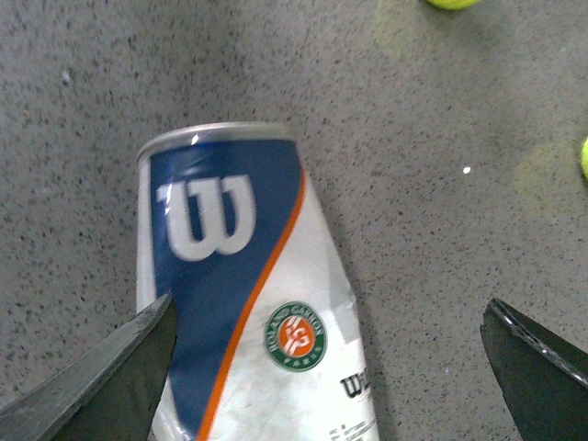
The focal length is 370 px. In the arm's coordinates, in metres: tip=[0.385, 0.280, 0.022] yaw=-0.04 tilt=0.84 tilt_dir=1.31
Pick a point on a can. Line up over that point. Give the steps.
Can: pixel (230, 275)
Going straight down, the gripper lands at: (282, 315)
Offset right in the image ≈ -0.023 m
Offset up in the image ≈ 0.014 m
Image right, in the arm's axes = (cos(yaw), sin(yaw)) = (cos(-0.04), sin(-0.04)) = (0.999, -0.040)
Image up, in the arm's axes = (-sin(yaw), cos(yaw)) = (0.040, 0.999)
Move = offset right × image right + offset up × image up = -0.023 × (0.999, -0.040) + 0.014 × (0.040, 0.999) = (-0.022, 0.015) m
Goal = tip + move = (0.385, 0.280) + (-0.022, 0.015) = (0.363, 0.295) m
Distance to move = √((-0.022)² + 0.015²) = 0.027 m
Lined up already (within 0.02 m)? 0.027 ≥ 0.02, so no
